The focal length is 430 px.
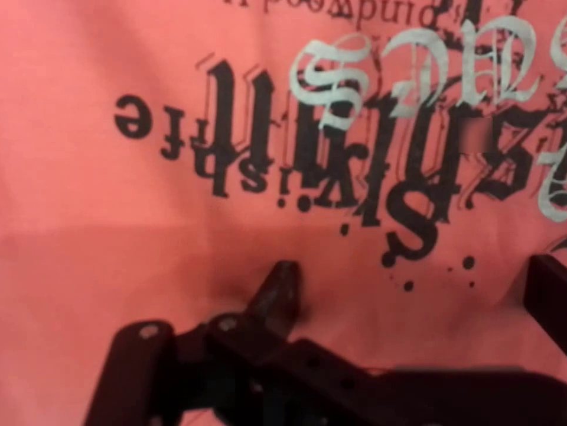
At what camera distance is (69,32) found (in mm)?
130

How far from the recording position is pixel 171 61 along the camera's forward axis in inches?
5.17

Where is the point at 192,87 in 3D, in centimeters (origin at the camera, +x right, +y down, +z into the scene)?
(-2.7, -3.8, 13.4)

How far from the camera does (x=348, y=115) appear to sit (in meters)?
0.14

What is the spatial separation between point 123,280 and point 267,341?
0.240ft

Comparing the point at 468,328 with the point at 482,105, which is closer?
the point at 482,105

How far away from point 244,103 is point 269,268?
0.185ft

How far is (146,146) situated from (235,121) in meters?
0.03

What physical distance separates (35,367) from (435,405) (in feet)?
0.50

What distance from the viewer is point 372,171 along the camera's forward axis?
0.14 meters

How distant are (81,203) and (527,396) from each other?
137 mm

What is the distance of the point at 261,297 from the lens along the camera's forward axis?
12.8 cm

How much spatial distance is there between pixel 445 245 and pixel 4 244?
0.489 ft

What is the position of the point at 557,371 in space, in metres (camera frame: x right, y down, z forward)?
(0.109, 0.063, 0.164)

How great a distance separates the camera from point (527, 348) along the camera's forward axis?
16.1 centimetres

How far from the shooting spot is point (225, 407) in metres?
0.12

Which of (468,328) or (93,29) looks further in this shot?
(468,328)

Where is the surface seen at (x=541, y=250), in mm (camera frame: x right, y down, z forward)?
(92, 13, 147)

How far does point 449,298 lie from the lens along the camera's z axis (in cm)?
15.5

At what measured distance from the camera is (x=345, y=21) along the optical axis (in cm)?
12.6
